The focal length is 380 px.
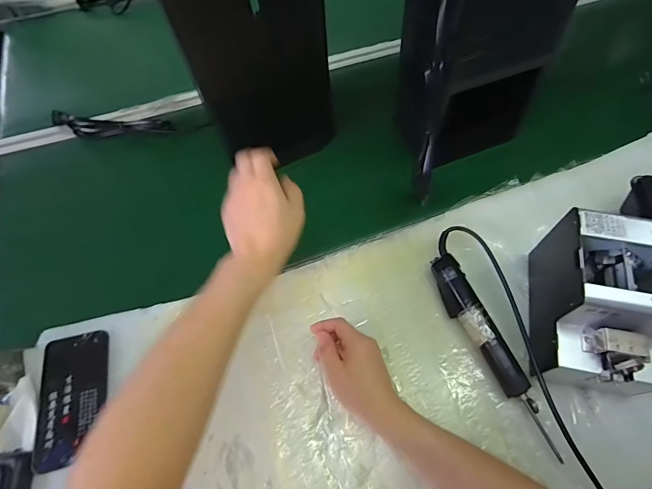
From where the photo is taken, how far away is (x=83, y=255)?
0.697 m

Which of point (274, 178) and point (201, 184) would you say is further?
point (201, 184)

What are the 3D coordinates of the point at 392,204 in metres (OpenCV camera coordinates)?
(0.136, -0.079, 0.762)

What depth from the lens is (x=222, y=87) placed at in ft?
1.735

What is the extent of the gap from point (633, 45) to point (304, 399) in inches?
54.76

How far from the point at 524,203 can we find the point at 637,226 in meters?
0.211

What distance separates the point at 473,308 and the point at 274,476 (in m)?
0.317

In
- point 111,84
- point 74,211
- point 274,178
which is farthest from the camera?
point 111,84

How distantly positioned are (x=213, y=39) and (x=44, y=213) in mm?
424

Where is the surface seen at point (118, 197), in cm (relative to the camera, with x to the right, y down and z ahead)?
(-37.3, -8.6, 73.3)

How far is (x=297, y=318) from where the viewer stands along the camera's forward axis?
0.540 metres

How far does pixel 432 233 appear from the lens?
23.12 inches

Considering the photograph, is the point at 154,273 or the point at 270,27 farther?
the point at 154,273

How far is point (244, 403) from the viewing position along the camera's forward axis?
49.4cm

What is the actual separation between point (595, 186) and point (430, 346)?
0.408 metres

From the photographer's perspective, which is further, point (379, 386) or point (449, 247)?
point (449, 247)

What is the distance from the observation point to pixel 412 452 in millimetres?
408

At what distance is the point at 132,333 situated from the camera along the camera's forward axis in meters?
0.539

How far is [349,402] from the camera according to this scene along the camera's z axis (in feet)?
1.443

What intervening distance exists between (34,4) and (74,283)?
703 millimetres

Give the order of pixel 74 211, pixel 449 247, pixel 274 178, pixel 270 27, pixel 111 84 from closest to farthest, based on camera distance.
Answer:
1. pixel 274 178
2. pixel 270 27
3. pixel 449 247
4. pixel 74 211
5. pixel 111 84

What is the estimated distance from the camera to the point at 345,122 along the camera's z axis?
2.453ft

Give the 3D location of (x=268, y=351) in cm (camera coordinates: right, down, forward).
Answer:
(-7.5, 14.3, 52.1)
